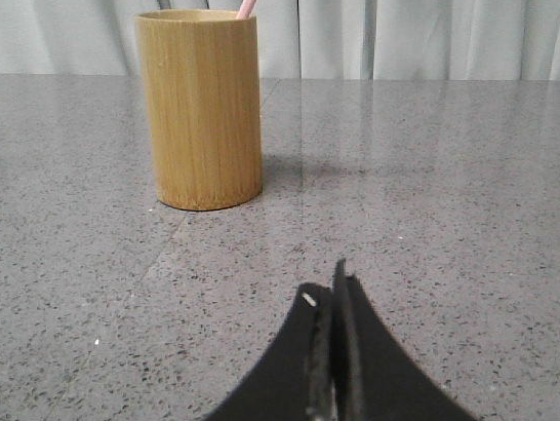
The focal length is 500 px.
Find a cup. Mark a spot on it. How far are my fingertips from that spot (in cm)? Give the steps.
Where the fingertips would meet: pixel (333, 319), depth ≈ 11.7 cm
Cup: pixel (197, 53), depth ≈ 31.8 cm
Forward = object depth - fingertip depth = 31.8 - 11.7 = 20.1 cm
Right of the fingertips ≈ -8.0 cm
Down from the fingertips ≈ -11.2 cm
Total distance = √(forward² + right² + down²) = √(20.1² + (-8.0)² + (-11.2)²) = 24.4 cm
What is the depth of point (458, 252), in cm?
31.1
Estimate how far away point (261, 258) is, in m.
0.31
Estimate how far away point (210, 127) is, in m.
0.34
